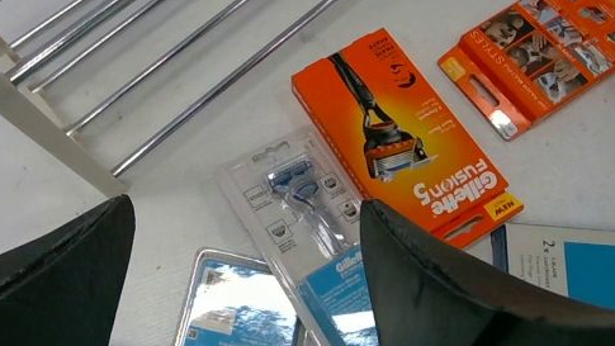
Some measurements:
Sweeping your eyes across the image from right to left, which do you reach first, the small blister pack @ x=236, y=314 or the orange pack @ x=407, y=137? the orange pack
Which one, the orange pack @ x=407, y=137 or the small blister pack @ x=236, y=314, is not the rightmost of the two? the small blister pack
